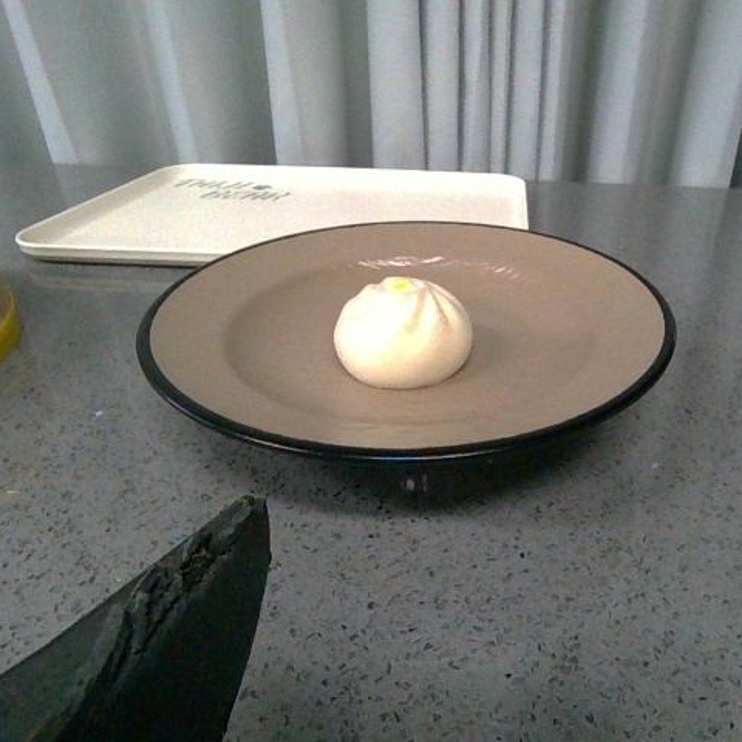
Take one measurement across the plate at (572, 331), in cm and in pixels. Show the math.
Real span ≈ 20.6 cm
Edges: (138, 342), (674, 342)
Apparent span = 674 - 138 = 536 px
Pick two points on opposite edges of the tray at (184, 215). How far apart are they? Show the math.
Real span ≈ 43.2 cm
Edges: (23, 231), (523, 181)
Apparent span = √((523 - 23)² + (231 - 181)²) = 502 px
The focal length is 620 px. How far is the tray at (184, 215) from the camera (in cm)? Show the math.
Distance from the camera = focal length · real span / apparent span = 620 · 43.2 / 502 = 53.4 cm
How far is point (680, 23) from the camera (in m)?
0.624
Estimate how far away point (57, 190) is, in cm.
61.4
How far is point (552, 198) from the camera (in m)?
0.617
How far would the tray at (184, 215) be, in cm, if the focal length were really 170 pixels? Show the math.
Distance from the camera = focal length · real span / apparent span = 170 · 43.2 / 502 = 14.6 cm
